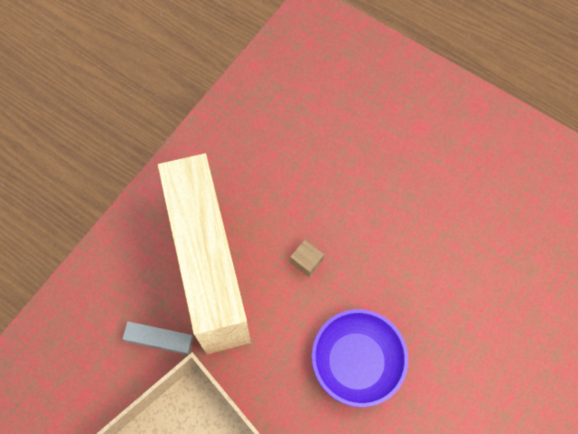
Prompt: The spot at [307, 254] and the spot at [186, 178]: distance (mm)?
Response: 196

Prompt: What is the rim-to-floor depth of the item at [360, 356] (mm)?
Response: 34

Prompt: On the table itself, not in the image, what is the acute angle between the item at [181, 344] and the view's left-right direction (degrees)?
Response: 12

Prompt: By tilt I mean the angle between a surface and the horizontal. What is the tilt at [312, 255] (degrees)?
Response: 0

